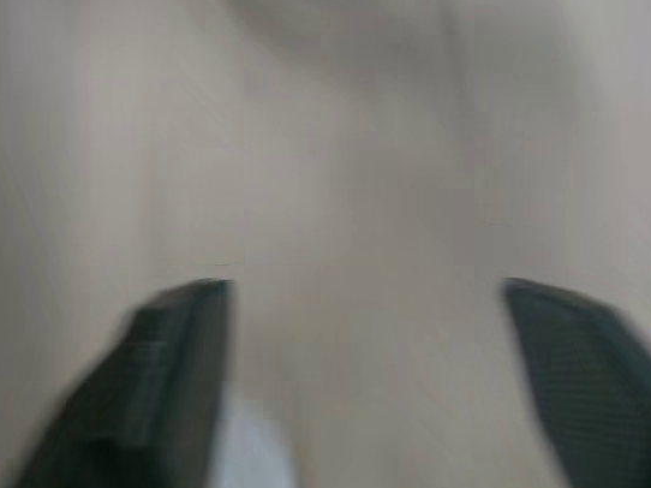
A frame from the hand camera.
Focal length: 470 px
How far apart, point to point, are the spot at pixel (225,321) and the spot at pixel (179,397)? (in millimeters) No need to be exact.
=> 31 millimetres
Estimate the true distance between the spot at pixel (455,63) and the spot at pixel (470,82). (in millimeters) No need to be exact.
=> 12 millimetres
Quick one: depth of the spot at pixel (225,321)? (in millimeters) No need to be exact.
=> 94 millimetres
what is distance of the spot at pixel (179,397) to the camera
(in millimeters) No need to be exact.
=> 63 millimetres
I want to know how far the spot at pixel (461,67) is from the spot at pixel (221,403). (in millimeters) No need to be exact.
=> 203 millimetres
quick check: the spot at pixel (192,345) or the spot at pixel (470,82) closer to cam?
=> The spot at pixel (192,345)
